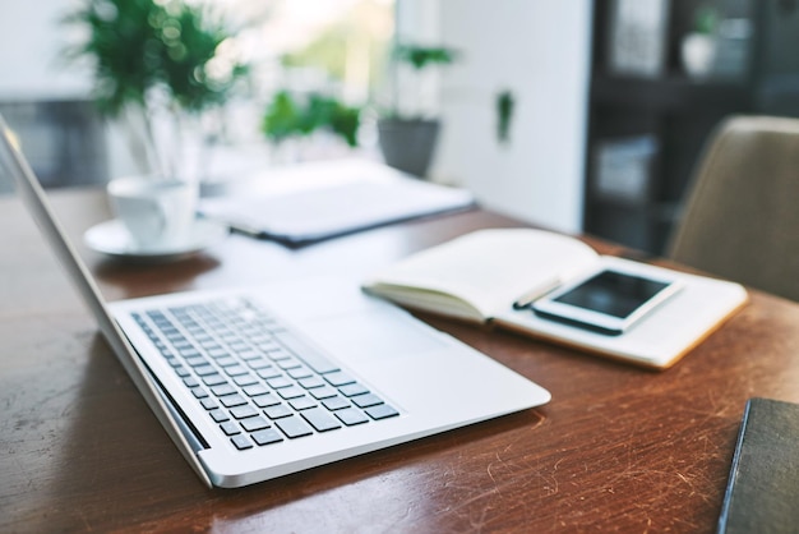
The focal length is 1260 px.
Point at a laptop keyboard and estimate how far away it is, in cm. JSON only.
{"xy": [257, 373], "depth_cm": 95.7}
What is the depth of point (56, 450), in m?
0.878
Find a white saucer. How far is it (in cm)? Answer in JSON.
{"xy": [133, 251], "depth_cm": 124.3}
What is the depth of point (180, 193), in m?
1.283
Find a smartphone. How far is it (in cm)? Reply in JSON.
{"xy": [605, 300], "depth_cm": 108.3}
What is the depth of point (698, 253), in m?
1.442
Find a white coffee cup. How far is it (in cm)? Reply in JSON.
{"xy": [155, 210], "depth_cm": 125.2}
